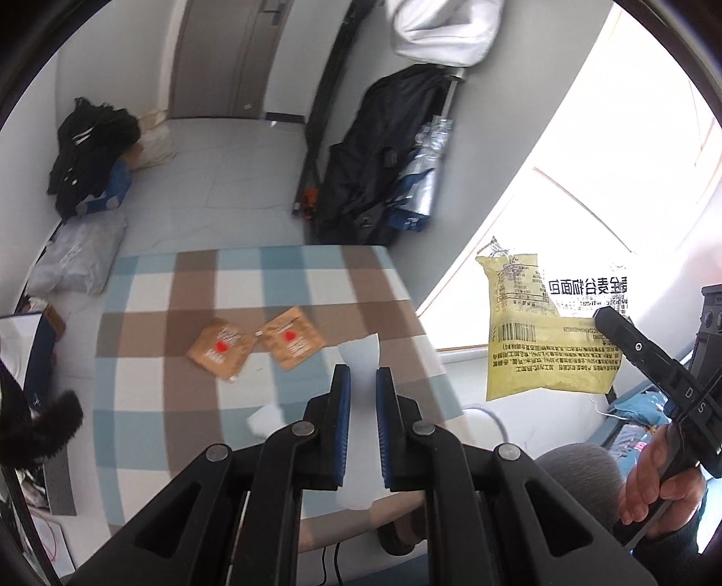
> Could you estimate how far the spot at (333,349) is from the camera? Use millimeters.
338mm
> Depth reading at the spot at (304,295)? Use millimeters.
371mm
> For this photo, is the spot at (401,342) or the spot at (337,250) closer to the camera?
the spot at (401,342)
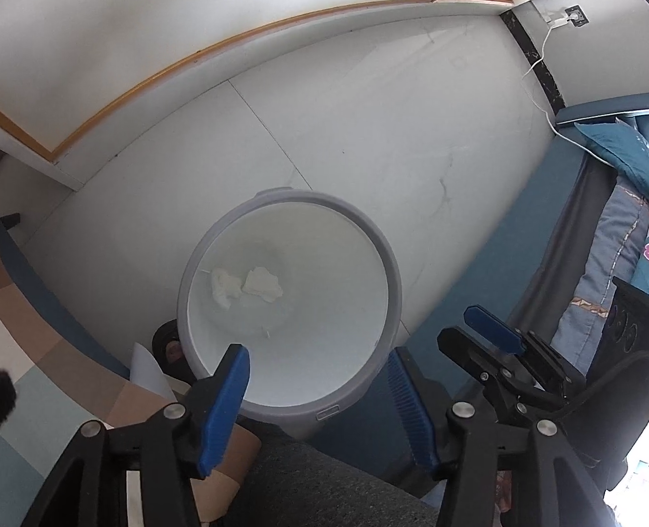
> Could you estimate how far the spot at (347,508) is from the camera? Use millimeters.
142mm
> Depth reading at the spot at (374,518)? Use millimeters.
131mm
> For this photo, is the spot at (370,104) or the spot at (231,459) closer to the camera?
the spot at (231,459)
